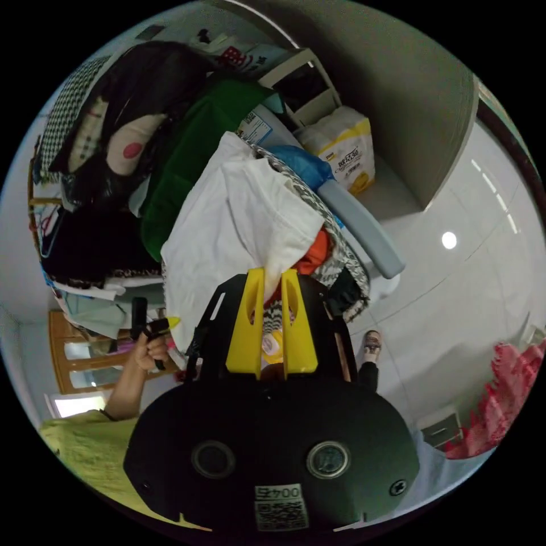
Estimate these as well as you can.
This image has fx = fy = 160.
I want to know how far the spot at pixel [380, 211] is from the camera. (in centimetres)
98.1cm
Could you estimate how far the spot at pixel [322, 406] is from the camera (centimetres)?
4.3cm
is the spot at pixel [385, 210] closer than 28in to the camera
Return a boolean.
false
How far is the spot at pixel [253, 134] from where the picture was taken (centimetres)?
48.3cm
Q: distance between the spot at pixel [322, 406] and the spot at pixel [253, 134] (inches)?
29.9in
